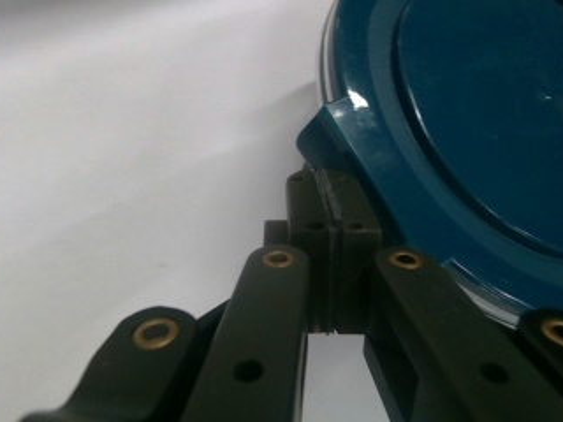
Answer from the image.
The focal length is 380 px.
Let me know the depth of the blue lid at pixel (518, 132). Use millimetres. Approximately 101 mm
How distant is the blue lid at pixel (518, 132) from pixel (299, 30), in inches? Approximately 5.2 in
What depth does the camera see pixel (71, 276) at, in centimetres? Approximately 13.0 cm
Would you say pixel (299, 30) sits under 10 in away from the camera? Yes
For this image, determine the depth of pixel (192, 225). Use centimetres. Approximately 14.7 cm
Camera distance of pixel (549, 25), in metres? Approximately 0.126 m
